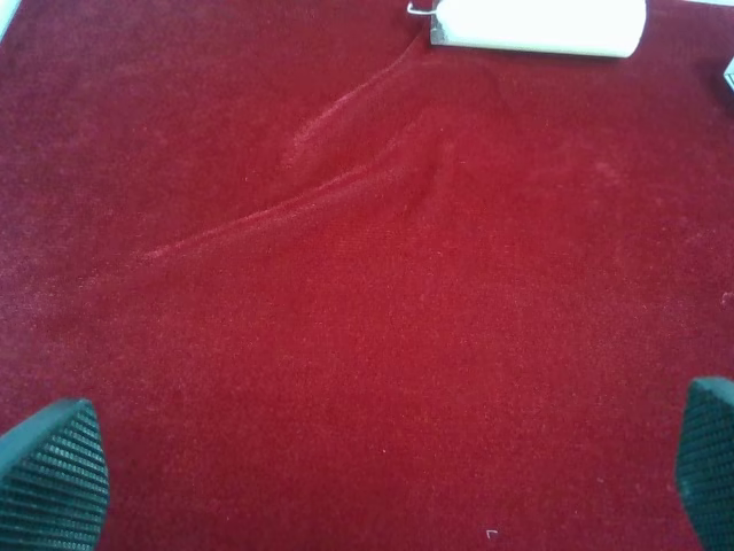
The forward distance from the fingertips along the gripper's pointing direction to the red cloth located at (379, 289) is 28.3 cm.
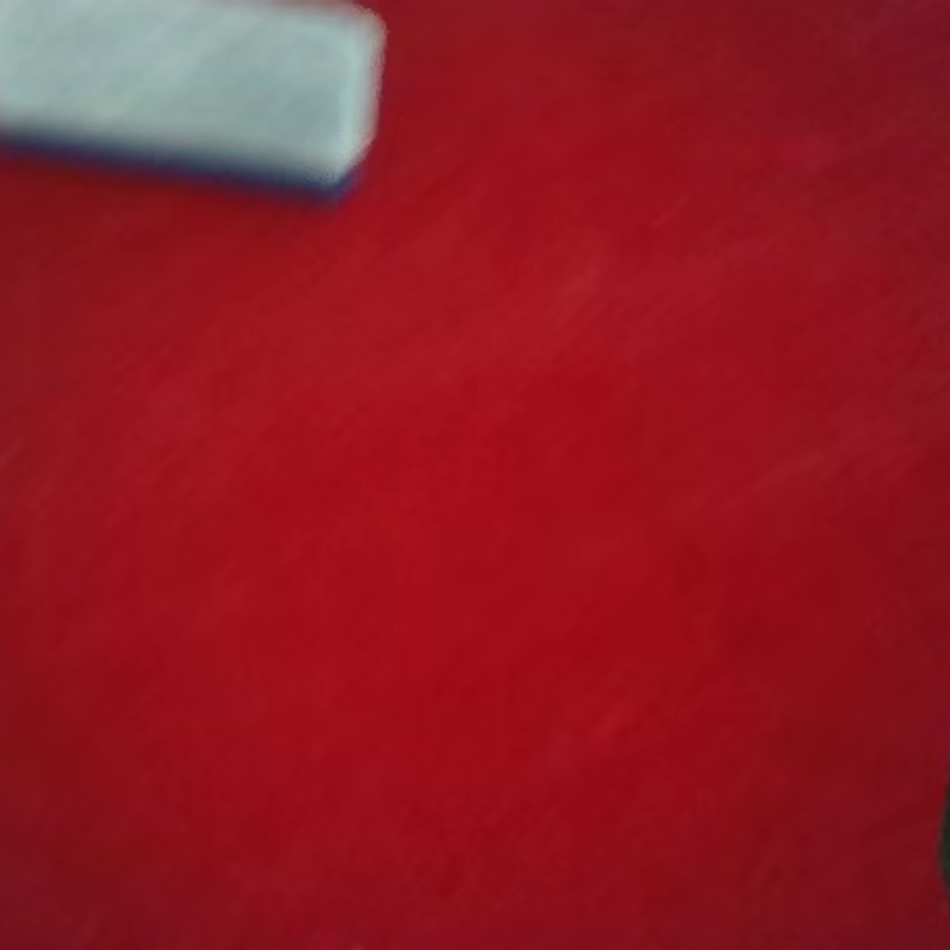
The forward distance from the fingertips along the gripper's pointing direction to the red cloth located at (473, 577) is 22.0 cm.
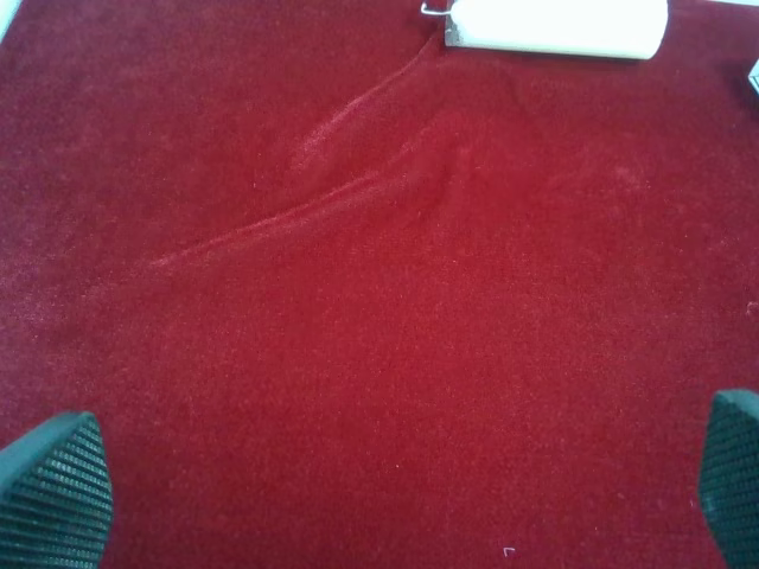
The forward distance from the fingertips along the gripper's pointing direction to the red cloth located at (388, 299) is 28.3 cm.
